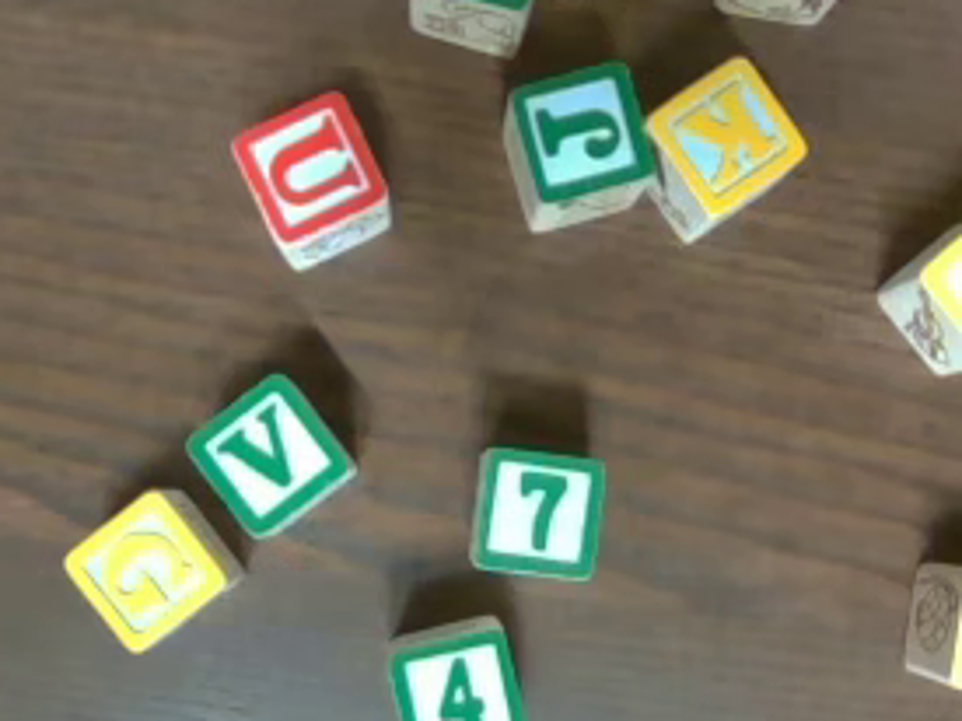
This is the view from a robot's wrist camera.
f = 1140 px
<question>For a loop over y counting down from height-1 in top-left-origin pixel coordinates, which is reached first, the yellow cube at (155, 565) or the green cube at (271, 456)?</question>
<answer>the yellow cube</answer>
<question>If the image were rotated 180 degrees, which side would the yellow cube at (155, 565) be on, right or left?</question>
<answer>right</answer>
